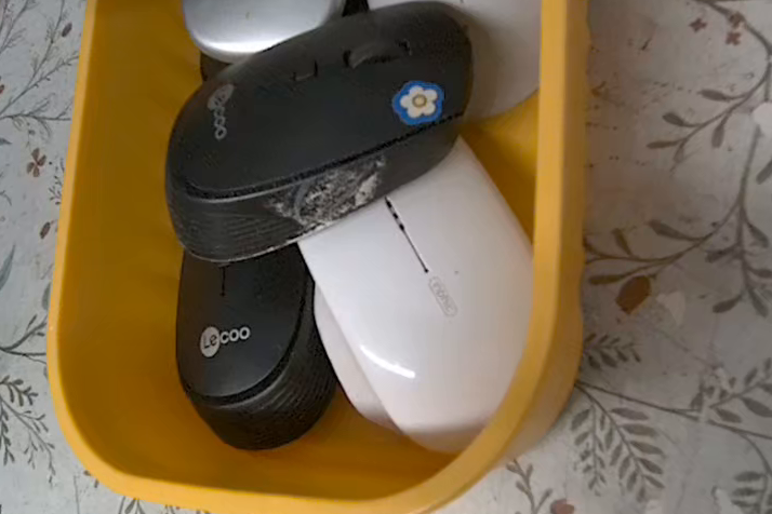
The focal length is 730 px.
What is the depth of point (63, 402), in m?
0.219
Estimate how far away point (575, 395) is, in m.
0.212
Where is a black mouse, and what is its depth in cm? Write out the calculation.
Location: (322, 122)
Endpoints: (168, 200), (470, 49)
Size in the image = sqrt((470 - 168)**2 + (200 - 49)**2) = 338 px
Real size ~ 8.9 cm
Distance from the camera = focal length * real size / size in the image = 730 * 8.9 / 338 = 19.2 cm
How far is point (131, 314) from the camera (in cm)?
24.4
